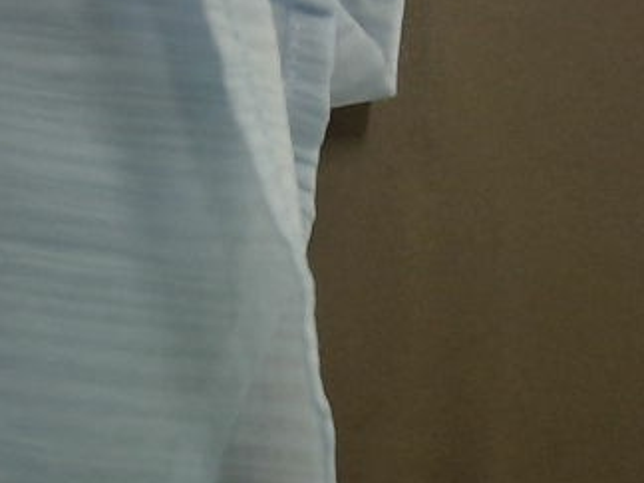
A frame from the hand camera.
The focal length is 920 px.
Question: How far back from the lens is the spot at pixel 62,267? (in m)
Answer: Around 0.186 m.

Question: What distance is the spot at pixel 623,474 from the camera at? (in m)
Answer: Its depth is about 0.203 m.

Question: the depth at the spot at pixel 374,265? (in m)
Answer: Estimated at 0.202 m.

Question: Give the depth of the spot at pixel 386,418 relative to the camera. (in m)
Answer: Estimated at 0.195 m.

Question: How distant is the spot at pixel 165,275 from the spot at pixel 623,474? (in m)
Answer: About 0.109 m.

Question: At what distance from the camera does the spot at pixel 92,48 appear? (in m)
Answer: Somewhere near 0.198 m.

